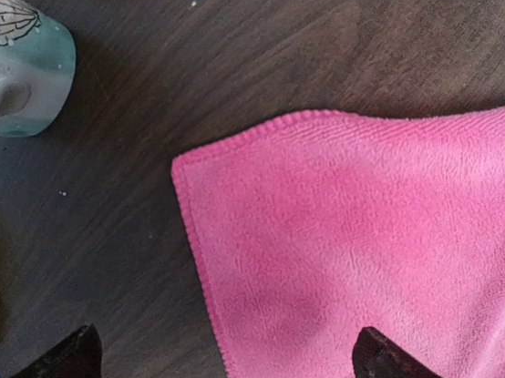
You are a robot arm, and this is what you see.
**Question:** In terms of the image's left and right, which way does the pale glazed mug at (0, 60) go to reach the hot pink towel at (334, 224)?
**Answer:** Right

**Question:** To put the pale glazed mug at (0, 60) at the hot pink towel at (334, 224), which way in the frame must it move? Answer with up or down.
**Answer:** Down

**Question:** Moving forward 3 centimeters, would the gripper's fingertips stop short of the pale glazed mug at (0, 60)? Write 1 for yes and 0 for no.
**Answer:** 1

**Question:** Assess: does a 1 centimeter forward motion of the gripper take the fingertips past the hot pink towel at (334, 224)? Write 1 for yes and 0 for no.
**Answer:** 0

